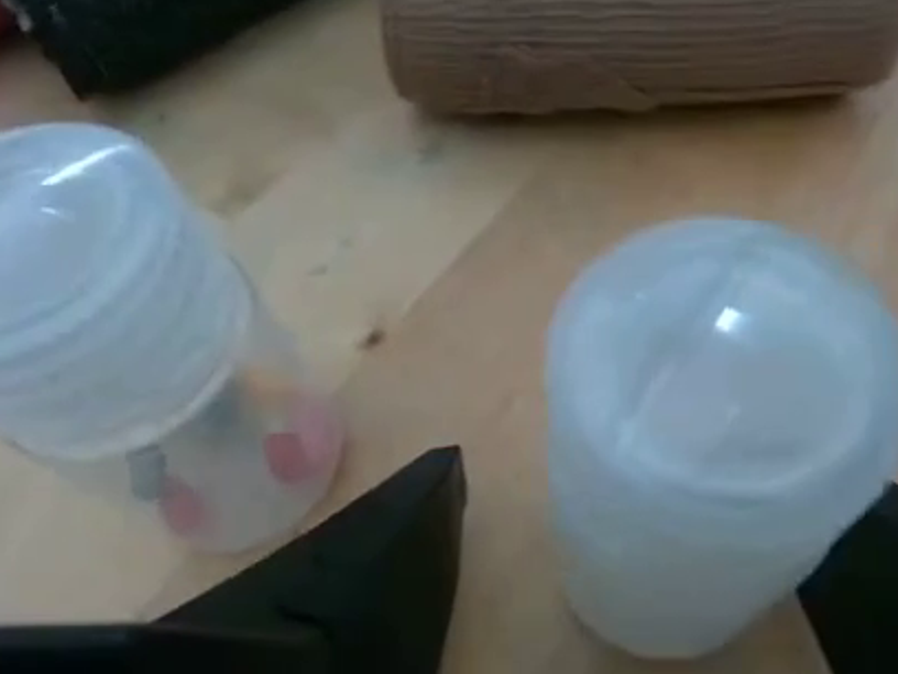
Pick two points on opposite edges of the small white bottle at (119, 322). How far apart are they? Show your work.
True size ≈ 3.3 cm
Opposite edges: (32, 453), (194, 212)
Size in the image = √((194 − 32)² + (453 − 212)²) = 290 px
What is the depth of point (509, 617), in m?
0.111
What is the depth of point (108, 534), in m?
0.118
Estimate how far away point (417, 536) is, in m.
0.080
